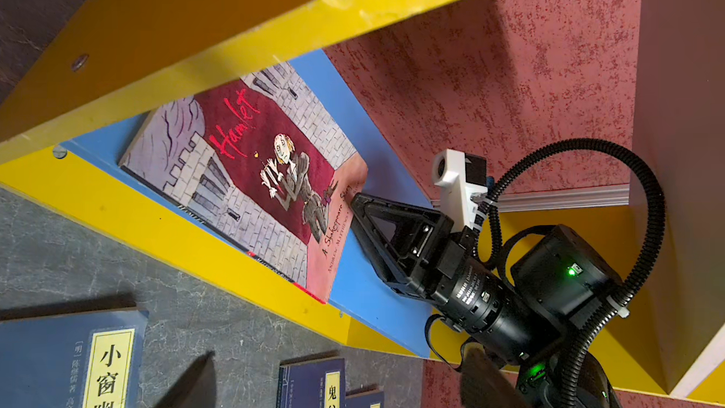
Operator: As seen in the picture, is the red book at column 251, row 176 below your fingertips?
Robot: no
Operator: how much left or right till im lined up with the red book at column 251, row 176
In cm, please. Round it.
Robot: left: 6
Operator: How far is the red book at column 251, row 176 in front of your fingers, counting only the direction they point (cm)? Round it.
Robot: 16
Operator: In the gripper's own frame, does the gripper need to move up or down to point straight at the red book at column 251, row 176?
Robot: down
